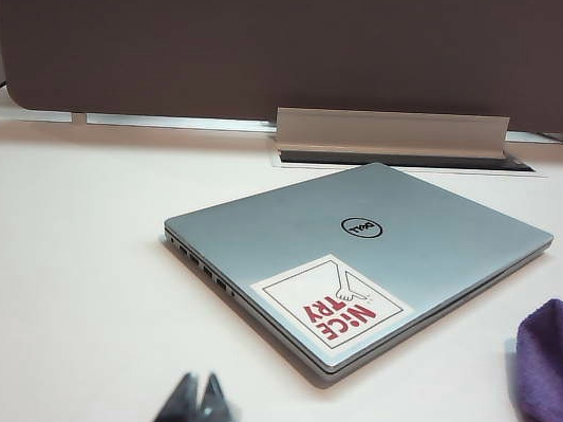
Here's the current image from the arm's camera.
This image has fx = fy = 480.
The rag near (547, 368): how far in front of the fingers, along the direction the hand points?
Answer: 16.4 centimeters
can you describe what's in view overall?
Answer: a closed dell laptop with a sticker on its lid is lying on a white surface. a dark panel runs along the back, and part of a piece of cloth shows at the right edge. the dark tips of the gripper poke in at the bottom.
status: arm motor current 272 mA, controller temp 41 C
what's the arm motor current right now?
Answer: the arm motor current is 272 mA.
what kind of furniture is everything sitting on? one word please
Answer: table
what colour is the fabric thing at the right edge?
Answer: dark purple
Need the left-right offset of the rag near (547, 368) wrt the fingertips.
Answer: 20.8 centimeters to the right
